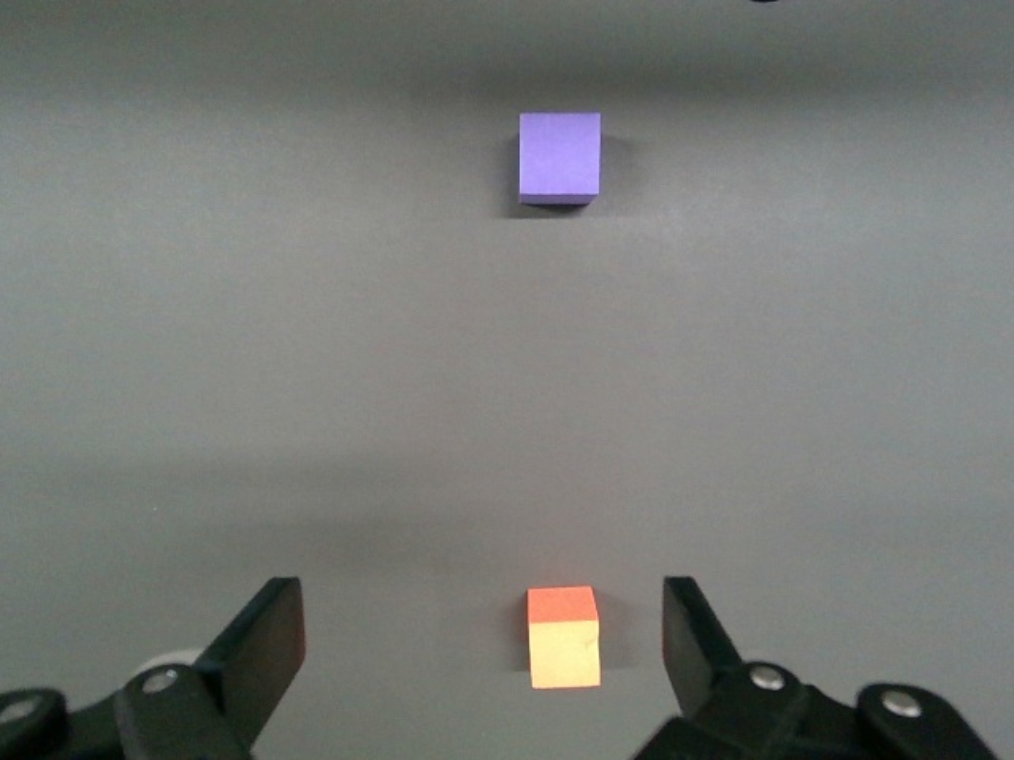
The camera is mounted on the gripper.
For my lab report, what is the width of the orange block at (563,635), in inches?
2.4 in
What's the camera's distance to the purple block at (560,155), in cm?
47.0 cm
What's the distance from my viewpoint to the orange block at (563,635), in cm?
52.8 cm
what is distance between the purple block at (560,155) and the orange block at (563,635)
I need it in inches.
15.7 in
